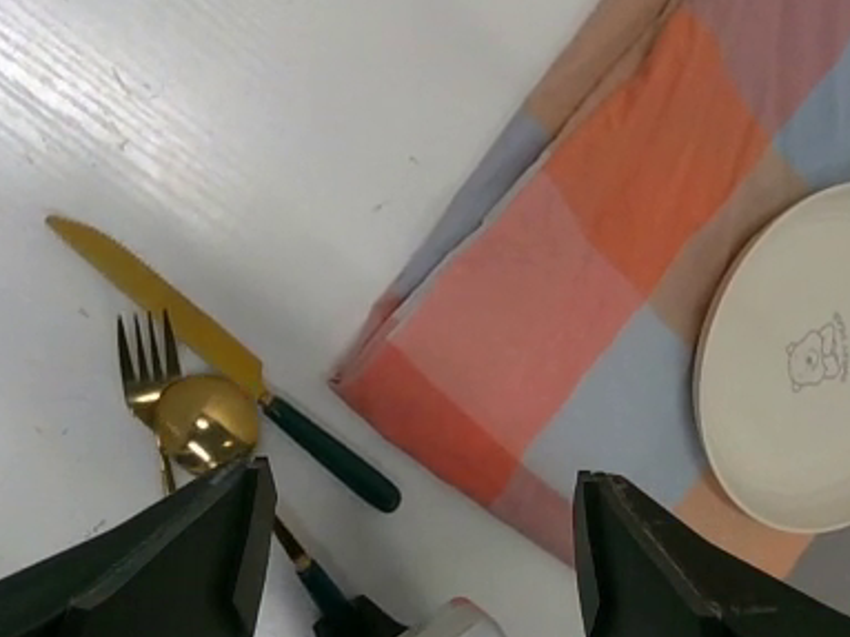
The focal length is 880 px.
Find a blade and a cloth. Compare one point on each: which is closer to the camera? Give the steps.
Blade: at (198, 331), depth ≈ 36.9 cm
Cloth: at (791, 47), depth ≈ 43.1 cm
Comparison: 36.9 < 43.1
Answer: blade
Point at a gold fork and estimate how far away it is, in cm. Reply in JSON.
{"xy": [145, 382], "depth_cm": 36.5}
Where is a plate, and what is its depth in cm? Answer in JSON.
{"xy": [835, 360], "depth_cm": 50.2}
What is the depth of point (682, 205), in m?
0.43
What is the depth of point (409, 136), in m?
0.39
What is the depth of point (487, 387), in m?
0.42
